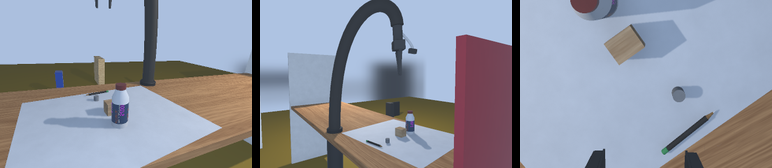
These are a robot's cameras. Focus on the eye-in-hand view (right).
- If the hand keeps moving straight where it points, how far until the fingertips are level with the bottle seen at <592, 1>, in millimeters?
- 201 mm.
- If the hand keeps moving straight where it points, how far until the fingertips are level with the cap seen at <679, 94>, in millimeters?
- 299 mm.
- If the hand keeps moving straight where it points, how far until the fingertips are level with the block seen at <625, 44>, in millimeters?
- 281 mm.
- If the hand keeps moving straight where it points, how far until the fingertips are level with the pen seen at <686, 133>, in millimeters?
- 306 mm.
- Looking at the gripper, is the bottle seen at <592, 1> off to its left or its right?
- Left.
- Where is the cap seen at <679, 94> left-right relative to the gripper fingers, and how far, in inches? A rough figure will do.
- Right 2 in.
